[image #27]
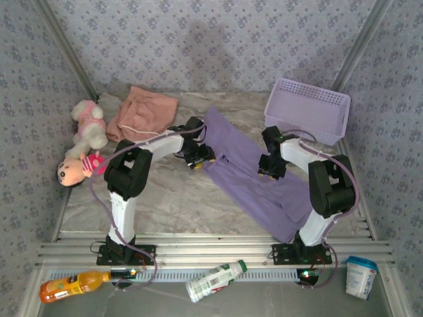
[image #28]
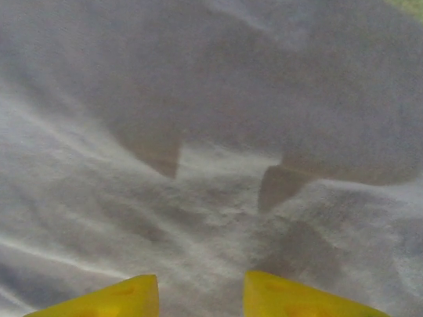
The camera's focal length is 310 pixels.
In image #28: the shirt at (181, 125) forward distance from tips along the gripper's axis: 0.7 in.
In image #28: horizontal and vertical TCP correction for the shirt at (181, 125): Left: 0.2 in, up: 1.8 in.
